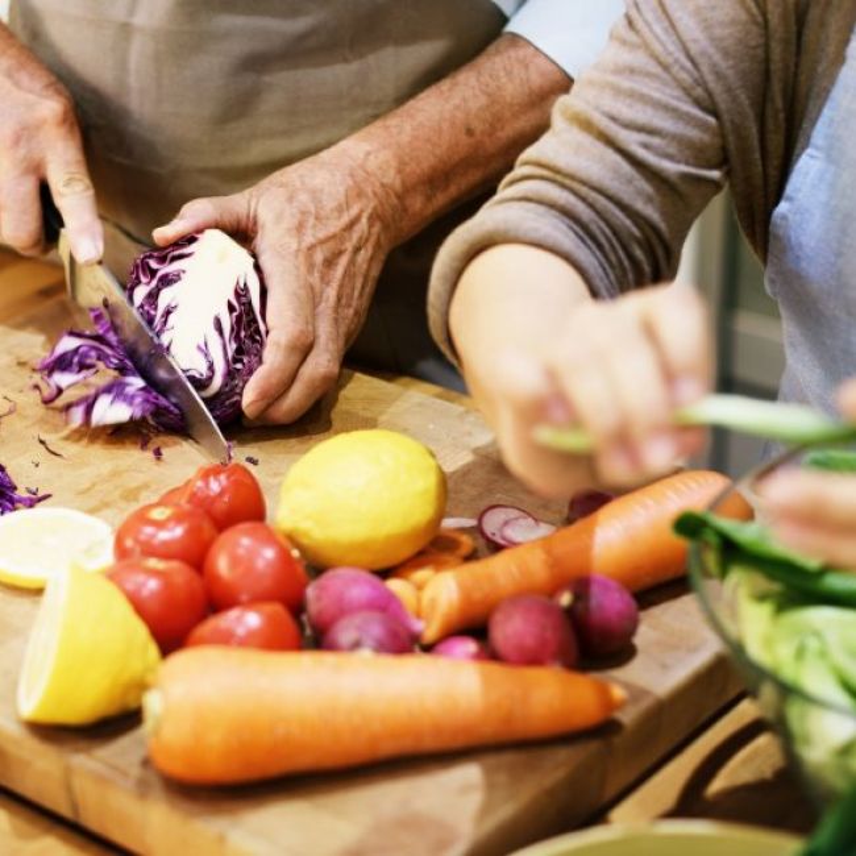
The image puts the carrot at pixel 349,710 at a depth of 93.7 cm.
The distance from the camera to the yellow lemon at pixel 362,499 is 105.0 cm.
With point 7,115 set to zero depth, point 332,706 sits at -42.3 cm.
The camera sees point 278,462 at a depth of 120.9 cm.
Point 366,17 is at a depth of 134.3 cm.
